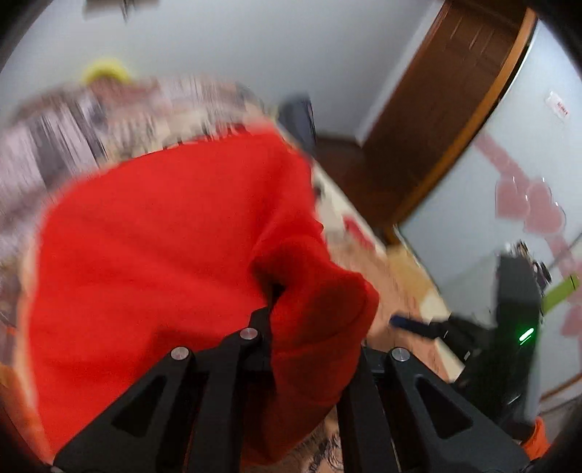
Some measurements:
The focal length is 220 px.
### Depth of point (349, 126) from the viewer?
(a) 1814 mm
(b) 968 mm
a

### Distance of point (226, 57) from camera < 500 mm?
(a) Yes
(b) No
b

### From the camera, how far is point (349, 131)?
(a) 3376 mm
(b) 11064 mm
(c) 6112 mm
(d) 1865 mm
d

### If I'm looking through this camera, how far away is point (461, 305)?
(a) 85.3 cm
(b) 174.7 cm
a

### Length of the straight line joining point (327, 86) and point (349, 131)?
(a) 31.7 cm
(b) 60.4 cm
b

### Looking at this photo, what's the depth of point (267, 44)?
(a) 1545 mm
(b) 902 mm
b

